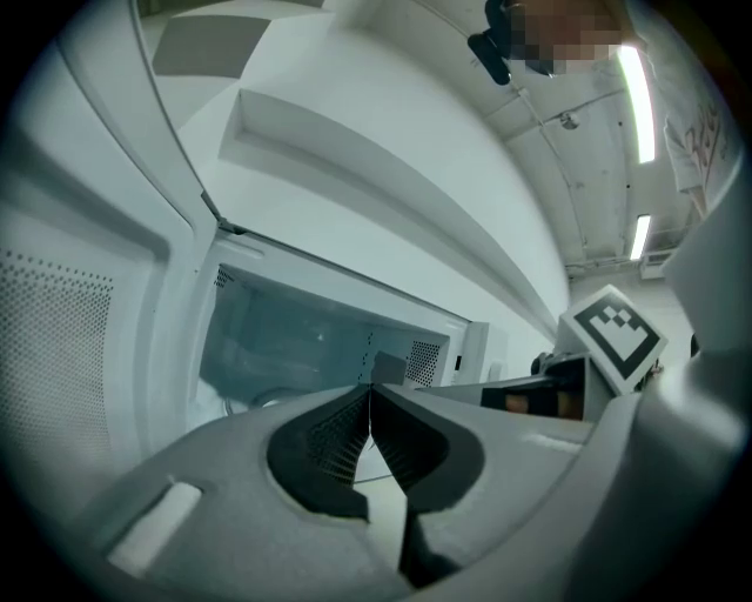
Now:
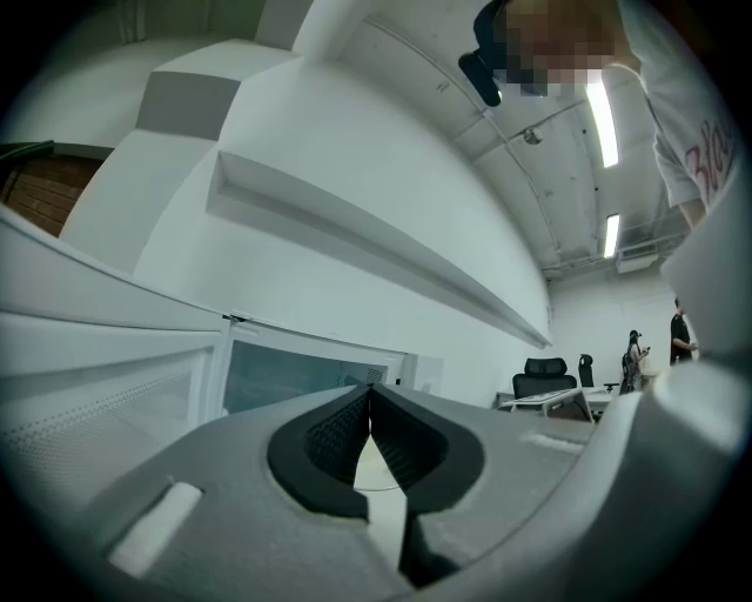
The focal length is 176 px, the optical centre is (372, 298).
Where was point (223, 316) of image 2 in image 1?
[204, 197]
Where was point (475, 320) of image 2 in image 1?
[504, 307]
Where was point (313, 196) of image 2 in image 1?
[343, 143]
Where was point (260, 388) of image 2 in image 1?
[266, 363]
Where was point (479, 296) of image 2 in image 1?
[510, 282]
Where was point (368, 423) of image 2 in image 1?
on the gripper
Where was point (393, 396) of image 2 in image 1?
on the gripper
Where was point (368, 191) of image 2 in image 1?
[406, 143]
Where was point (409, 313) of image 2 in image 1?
[442, 289]
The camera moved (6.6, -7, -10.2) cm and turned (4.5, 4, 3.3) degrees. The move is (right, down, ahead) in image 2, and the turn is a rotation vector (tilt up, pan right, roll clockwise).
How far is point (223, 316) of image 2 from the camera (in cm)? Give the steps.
In image 1: (204, 197)
Lens distortion: too large to triangulate
Depth ≈ 17.0 cm
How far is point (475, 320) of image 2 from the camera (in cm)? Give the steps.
In image 1: (504, 307)
Lens distortion: too large to triangulate
Depth ≈ 119.7 cm
